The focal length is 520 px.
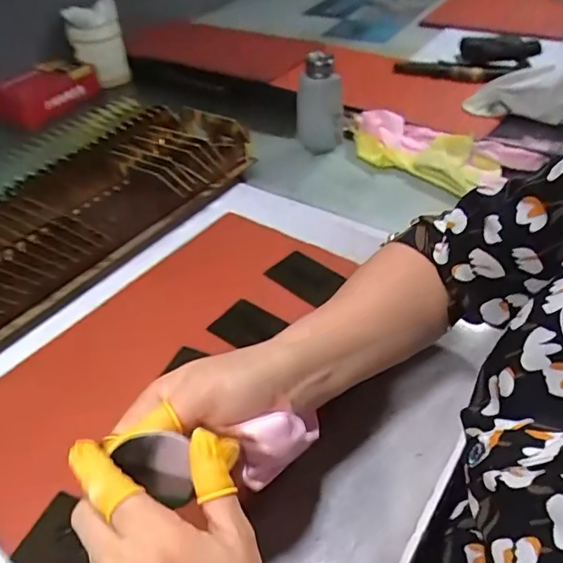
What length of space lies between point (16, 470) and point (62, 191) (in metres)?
0.32

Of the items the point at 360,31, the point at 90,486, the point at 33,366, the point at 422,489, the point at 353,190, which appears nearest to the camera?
the point at 90,486

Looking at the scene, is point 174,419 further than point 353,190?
No

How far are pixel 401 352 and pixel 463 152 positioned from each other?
1.358ft

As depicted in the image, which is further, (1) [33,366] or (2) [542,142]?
(2) [542,142]

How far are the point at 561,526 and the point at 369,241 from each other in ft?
1.43

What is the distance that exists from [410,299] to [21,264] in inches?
13.30

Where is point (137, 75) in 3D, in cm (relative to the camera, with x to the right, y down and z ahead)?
(-25.8, -36.9, 92.7)

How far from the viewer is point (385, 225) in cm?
61.6

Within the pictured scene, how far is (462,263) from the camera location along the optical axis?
0.37 metres

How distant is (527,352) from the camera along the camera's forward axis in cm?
25.8

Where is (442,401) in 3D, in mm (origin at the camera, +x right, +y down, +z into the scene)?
(133, 99, 426)

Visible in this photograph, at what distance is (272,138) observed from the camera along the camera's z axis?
0.78 metres

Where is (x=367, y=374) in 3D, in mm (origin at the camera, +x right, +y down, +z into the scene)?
(60, 65, 361)

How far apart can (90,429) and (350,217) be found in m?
0.37

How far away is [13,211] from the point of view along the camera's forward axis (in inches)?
23.66

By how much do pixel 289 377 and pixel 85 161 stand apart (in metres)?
0.43

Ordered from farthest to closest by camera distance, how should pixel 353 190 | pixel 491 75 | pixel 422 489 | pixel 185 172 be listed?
pixel 491 75 > pixel 353 190 > pixel 185 172 > pixel 422 489

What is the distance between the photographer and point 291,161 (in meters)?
0.75

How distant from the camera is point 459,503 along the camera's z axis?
0.39 metres

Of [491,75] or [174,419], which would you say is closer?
[174,419]

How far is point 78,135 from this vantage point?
64.2cm

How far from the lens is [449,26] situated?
94.8 cm
